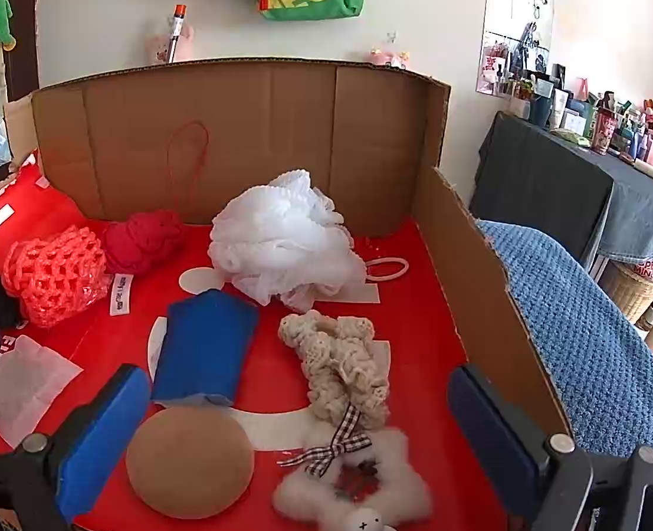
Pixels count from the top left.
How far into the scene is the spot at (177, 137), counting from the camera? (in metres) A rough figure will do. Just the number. 0.25
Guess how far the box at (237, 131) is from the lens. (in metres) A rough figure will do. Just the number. 0.25
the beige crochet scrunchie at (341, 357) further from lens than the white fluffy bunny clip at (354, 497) yes
